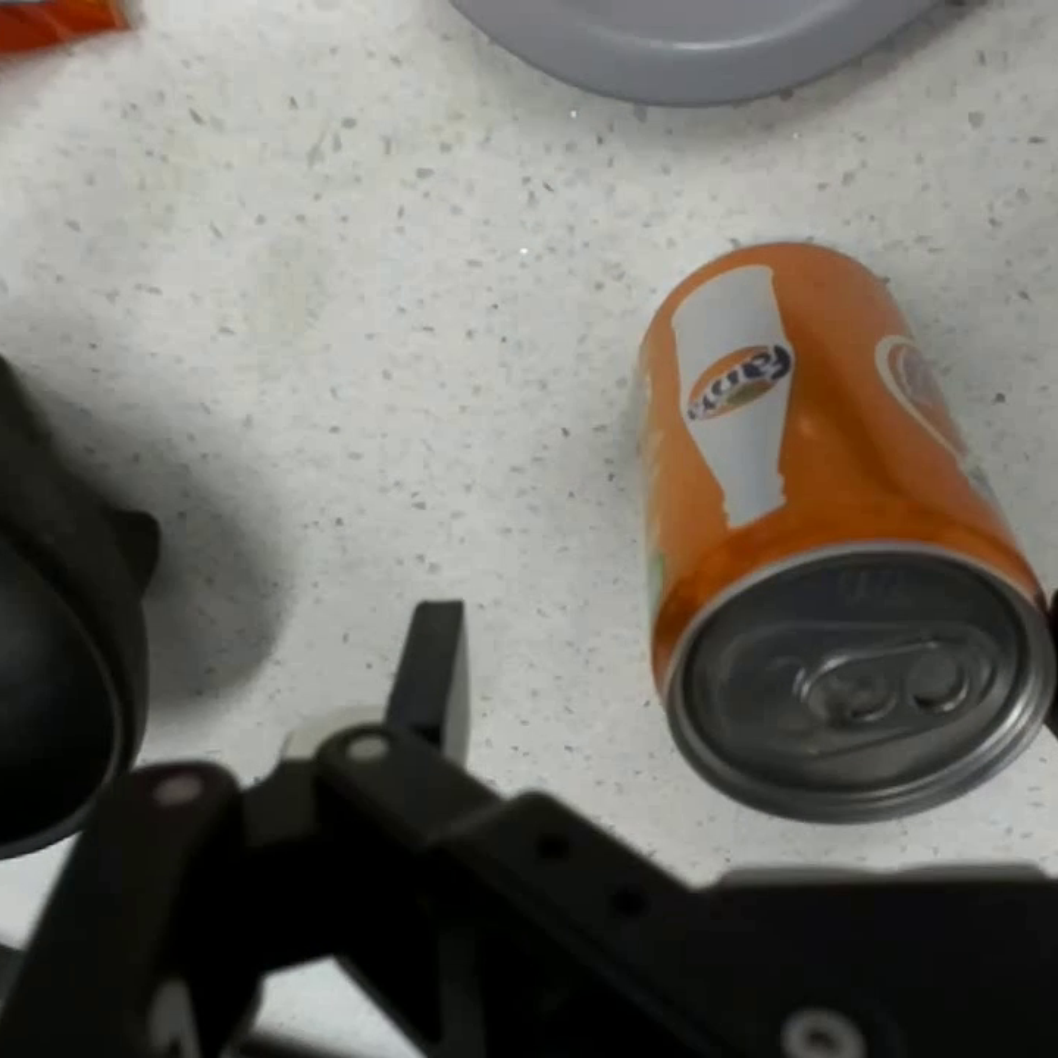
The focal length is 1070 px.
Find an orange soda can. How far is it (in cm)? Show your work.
Location: (804, 426)
Edge pixels: (652, 621), (966, 461)
Apparent span = sqrt((966 - 652)**2 + (621 - 461)**2) = 352 px
Actual span ~ 5.1 cm
Depth = focal length * actual span / apparent span = 1070 * 5.1 / 352 = 15.5 cm
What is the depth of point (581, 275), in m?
0.226
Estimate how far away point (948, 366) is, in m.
0.234
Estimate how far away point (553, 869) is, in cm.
8.6
